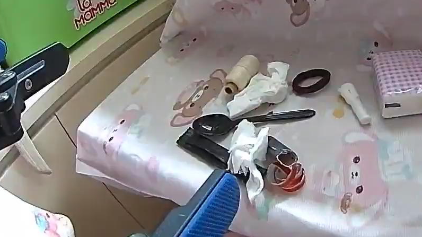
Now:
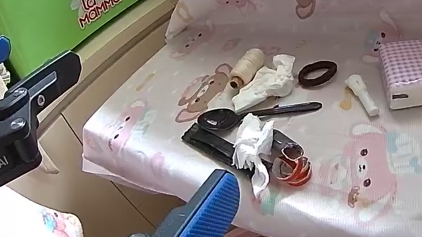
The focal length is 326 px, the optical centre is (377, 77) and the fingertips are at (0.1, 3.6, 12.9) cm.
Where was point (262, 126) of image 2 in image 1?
[257, 133]
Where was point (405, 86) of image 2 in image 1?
[397, 95]
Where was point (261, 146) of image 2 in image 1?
[256, 152]
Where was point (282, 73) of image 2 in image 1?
[277, 81]
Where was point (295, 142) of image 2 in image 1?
[289, 149]
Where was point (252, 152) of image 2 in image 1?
[247, 158]
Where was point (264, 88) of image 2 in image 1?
[259, 94]
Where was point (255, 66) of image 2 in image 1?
[250, 72]
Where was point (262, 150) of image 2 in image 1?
[257, 156]
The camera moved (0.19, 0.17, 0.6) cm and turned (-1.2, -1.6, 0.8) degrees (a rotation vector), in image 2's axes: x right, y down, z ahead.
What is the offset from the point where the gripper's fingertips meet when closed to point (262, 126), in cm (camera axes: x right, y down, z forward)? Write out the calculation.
Match in image 1: (257, 133)
Lens distortion: small
Corrected for the turn = (257, 133) rotated by (1.2, 1.6, -0.8) degrees = (268, 127)
Shift in x = 268 - 262 = 6 px, too small to triangulate
Estimated depth ≈ 25.6 cm
Right of the camera ≈ -9.5 cm
Down from the camera ≈ 4.1 cm
From the fingertips = (right, down, depth) - fingertips = (-9.5, 4.1, 25.6) - (0.1, 3.6, 12.9) = (-9.6, 0.5, 12.7) cm
Between the fingers? no
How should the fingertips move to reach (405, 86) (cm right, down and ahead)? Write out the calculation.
Match in image 1: (397, 95)
Lens distortion: small
Corrected for the turn = (397, 95) rotated by (1.2, 1.6, -0.8) degrees = (406, 88)
Shift in y = 88 - 86 = 2 px, too small to triangulate
Estimated depth ≈ 27.7 cm
Right of the camera = (x - centre x) * depth / focal length = (405 - 377) * 27.7 / 326 = 2.4 cm
Down from the camera = (y - centre y) * depth / focal length = (86 - 77) * 27.7 / 326 = 0.8 cm
From the fingertips = (right, down, depth) - fingertips = (2.4, 0.8, 27.7) - (0.1, 3.6, 12.9) = (2.3, -2.8, 14.8) cm
Between the fingers? no
